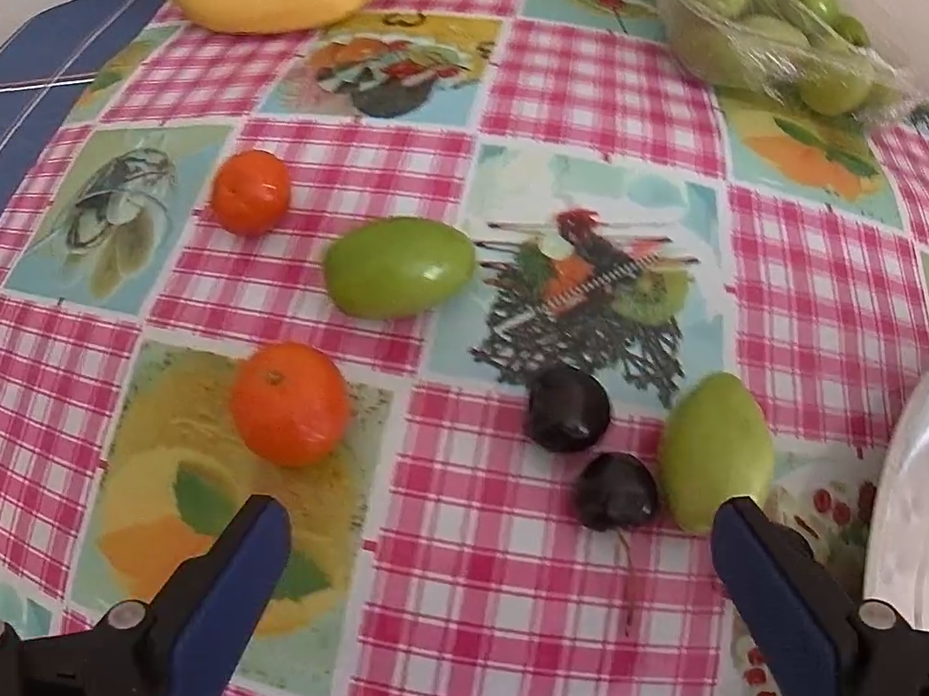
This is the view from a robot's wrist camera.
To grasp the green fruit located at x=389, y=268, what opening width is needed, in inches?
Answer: Somewhere near 1.4 inches.
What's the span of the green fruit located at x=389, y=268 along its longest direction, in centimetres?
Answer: Around 5.4 centimetres long.
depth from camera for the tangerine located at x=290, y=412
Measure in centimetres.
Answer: 15.8 centimetres.
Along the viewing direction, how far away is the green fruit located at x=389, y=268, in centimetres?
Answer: About 18.2 centimetres from the camera.
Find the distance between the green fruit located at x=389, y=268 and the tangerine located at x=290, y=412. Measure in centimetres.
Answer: It's about 5.9 centimetres.
